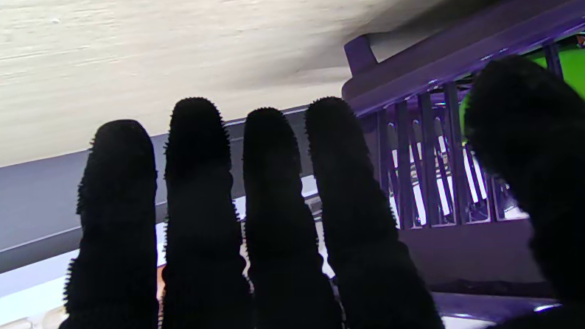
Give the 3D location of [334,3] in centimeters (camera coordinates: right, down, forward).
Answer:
(2.6, -10.2, 24.8)

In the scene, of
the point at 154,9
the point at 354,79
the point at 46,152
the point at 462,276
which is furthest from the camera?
the point at 46,152

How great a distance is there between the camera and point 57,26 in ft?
0.59

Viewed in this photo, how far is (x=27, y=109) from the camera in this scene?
0.27 meters

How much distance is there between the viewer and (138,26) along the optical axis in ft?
0.66

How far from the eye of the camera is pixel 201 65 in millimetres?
291

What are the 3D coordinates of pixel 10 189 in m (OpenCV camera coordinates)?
(-0.359, 0.032, 0.494)

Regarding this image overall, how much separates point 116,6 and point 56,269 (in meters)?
0.42

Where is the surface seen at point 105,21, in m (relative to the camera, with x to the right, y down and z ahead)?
(-0.092, -0.070, 0.189)

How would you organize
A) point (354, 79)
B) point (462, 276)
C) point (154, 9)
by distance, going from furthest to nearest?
1. point (354, 79)
2. point (462, 276)
3. point (154, 9)

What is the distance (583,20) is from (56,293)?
1.821 feet

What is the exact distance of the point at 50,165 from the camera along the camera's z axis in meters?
0.51

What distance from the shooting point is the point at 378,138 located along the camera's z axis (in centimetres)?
31.4

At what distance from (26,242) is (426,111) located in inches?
19.57

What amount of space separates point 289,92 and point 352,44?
0.14 m

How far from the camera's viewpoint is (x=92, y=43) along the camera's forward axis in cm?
20.5

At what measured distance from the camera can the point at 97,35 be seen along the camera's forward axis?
0.20 m

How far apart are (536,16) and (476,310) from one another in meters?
0.16

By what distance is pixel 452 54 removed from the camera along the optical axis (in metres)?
0.25

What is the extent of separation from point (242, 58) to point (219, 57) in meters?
0.02

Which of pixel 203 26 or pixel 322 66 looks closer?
pixel 203 26

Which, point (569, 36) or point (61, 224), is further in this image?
point (61, 224)
